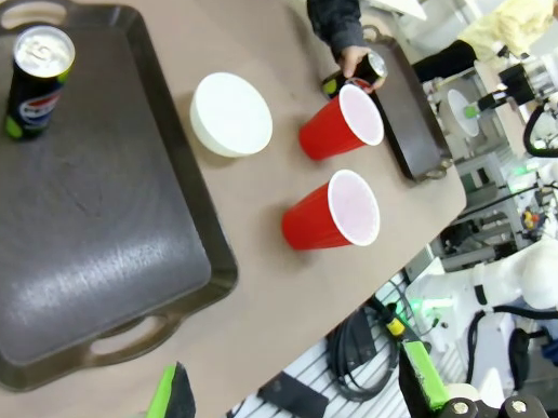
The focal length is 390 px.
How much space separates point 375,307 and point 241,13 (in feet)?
2.31

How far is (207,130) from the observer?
1.521ft

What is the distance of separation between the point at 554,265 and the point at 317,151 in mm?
710

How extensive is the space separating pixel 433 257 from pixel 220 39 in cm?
87.5

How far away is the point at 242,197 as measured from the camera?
56.4 centimetres

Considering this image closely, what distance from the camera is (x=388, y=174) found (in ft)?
2.80

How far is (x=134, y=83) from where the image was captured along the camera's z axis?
46.5cm

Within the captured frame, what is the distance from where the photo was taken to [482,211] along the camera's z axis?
9.998 feet

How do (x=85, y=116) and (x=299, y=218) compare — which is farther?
(x=299, y=218)

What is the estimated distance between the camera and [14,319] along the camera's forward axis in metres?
0.29

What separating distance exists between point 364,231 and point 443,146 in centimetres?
59.5

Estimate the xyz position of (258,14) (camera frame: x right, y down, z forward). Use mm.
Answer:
(-39, -400, 739)

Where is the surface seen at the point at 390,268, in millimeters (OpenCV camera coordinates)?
(225, 119, 760)

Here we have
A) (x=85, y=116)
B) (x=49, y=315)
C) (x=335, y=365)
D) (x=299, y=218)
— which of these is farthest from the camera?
(x=335, y=365)

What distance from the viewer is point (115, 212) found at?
40.6 cm

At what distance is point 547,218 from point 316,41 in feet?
9.77

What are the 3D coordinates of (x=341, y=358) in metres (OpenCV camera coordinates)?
(0.128, 0.304, 0.756)

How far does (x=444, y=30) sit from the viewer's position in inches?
169.78

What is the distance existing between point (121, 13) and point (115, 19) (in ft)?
0.04

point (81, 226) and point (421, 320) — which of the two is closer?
point (81, 226)

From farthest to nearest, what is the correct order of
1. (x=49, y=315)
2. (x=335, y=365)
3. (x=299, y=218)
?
(x=335, y=365), (x=299, y=218), (x=49, y=315)

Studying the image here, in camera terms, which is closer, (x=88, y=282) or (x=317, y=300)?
(x=88, y=282)

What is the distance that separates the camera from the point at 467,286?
3.307 ft
